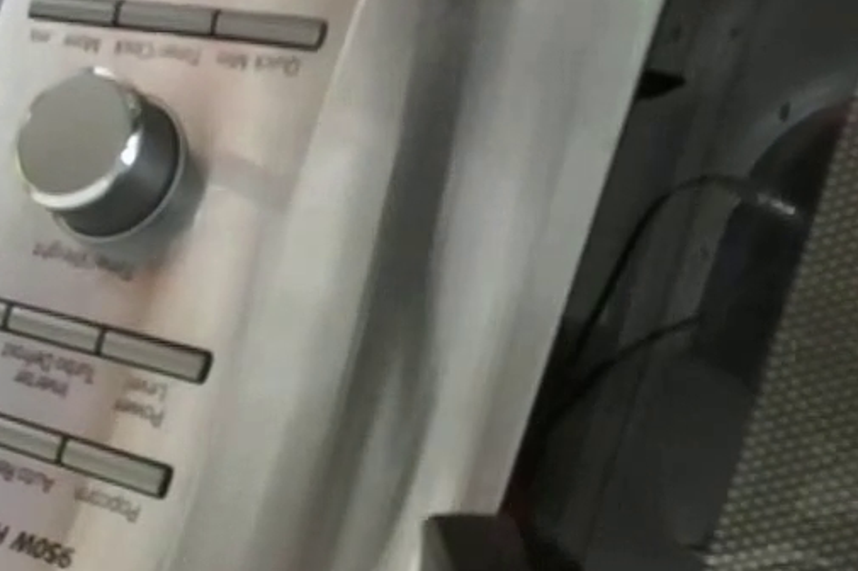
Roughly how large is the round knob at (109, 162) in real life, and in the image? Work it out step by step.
Real size ~ 3.0 cm
Endpoints: (33, 105), (163, 203)
Size in pixels = sqrt((163 - 33)**2 + (203 - 105)**2) = 163 px
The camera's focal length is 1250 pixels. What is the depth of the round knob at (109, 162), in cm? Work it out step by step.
Distance from the camera = focal length * real size / size in pixels = 1250 * 3.0 / 163 = 23.0 cm
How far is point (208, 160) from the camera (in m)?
0.23
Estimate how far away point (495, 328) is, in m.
0.22
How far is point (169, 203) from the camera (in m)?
0.23
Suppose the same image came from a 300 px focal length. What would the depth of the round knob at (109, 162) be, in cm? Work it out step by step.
Distance from the camera = focal length * real size / size in pixels = 300 * 3.0 / 163 = 5.5 cm
